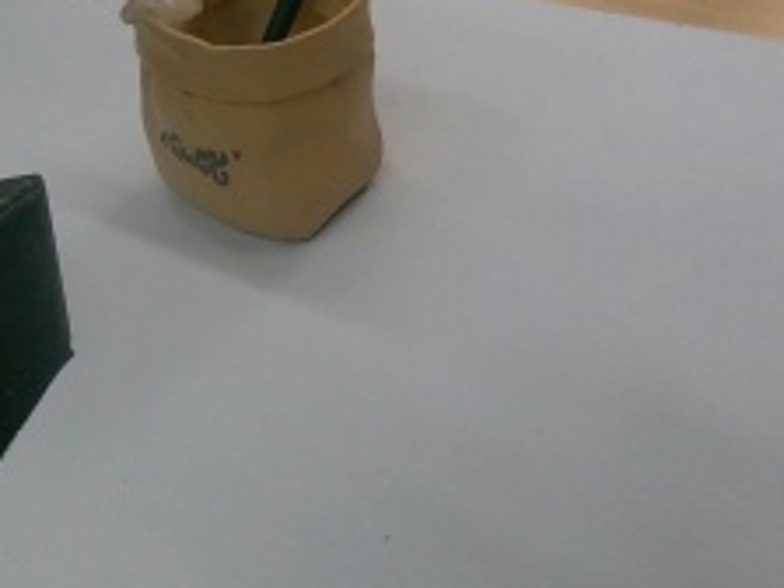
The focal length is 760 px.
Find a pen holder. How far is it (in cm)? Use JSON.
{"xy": [257, 110], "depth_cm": 22.9}
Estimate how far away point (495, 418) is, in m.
0.207
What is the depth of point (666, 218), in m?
0.264
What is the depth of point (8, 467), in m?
0.206
